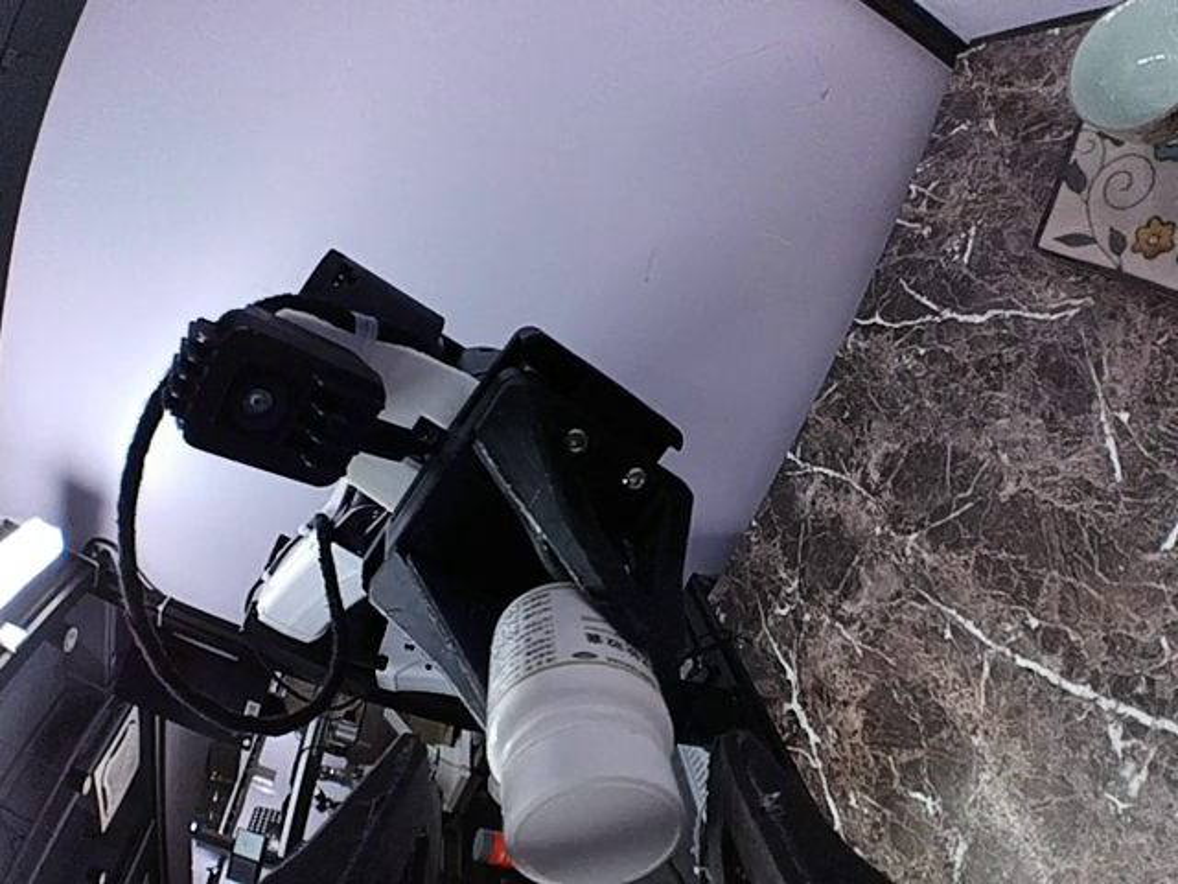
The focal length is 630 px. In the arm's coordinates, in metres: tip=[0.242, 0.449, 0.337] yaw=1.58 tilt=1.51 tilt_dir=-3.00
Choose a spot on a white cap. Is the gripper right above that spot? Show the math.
White cap: pixel (589, 800)
Spot straight below the gripper: (573, 763)
Error right in the image ≈ 0.008 m
Error up in the image ≈ -0.011 m
Image right, in the arm's axes = (cos(yaw), sin(yaw)) = (cos(1.58), sin(1.58)) = (-0.009, 1.000)
Image up, in the arm's axes = (-sin(yaw), cos(yaw)) = (-1.000, -0.009)
Move = error right × image right + error up × image up = 0.008 × (-0.009, 1.000) + (-0.011) × (-1.000, -0.009) = (0.011, 0.008) m
Goal = tip + move = (0.242, 0.449) + (0.011, 0.008) = (0.253, 0.457) m
Length of the move = √(0.011² + 0.008²) = 0.014 m
Lined up (within 0.02 m)? 0.014 < 0.02, so yes
